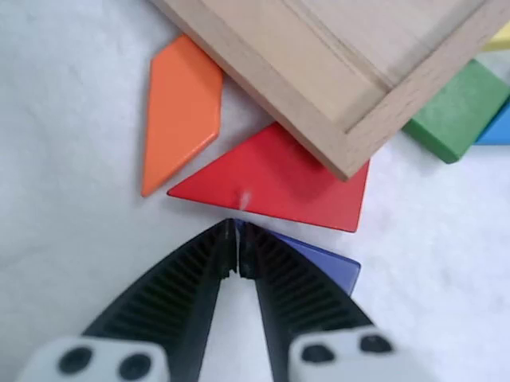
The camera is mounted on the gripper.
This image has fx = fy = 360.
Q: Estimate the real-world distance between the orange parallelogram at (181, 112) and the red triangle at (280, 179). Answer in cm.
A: 4.5
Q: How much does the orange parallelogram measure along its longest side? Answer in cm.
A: 5.0
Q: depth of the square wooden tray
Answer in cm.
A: 13.2
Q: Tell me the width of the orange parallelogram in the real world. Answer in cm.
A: 2.7
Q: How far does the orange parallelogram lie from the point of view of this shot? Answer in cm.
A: 13.5
